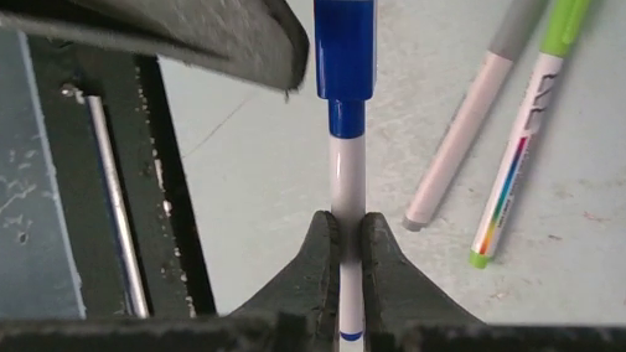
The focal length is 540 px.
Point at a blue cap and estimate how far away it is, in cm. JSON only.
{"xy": [345, 16], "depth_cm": 11.2}
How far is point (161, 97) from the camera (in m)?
0.359
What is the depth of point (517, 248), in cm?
24.3
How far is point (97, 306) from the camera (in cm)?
40.7
